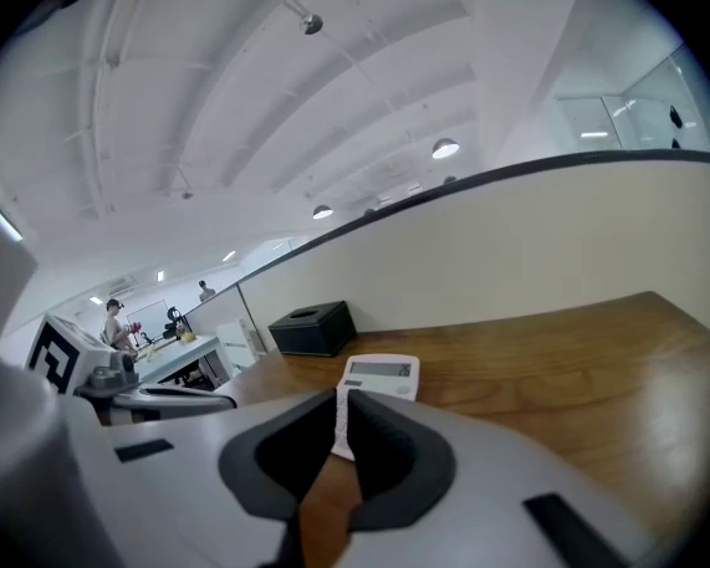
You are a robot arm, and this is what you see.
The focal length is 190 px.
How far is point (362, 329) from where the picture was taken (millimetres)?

Estimated at 488 millimetres.

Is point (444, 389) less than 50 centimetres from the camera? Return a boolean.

True

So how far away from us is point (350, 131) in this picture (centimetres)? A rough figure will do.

About 322 centimetres.

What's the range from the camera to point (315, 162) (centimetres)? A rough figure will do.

Approximately 380 centimetres.

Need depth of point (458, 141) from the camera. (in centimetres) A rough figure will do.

It's roughly 340 centimetres from the lens.

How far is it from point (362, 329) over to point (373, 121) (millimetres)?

About 4194 millimetres.

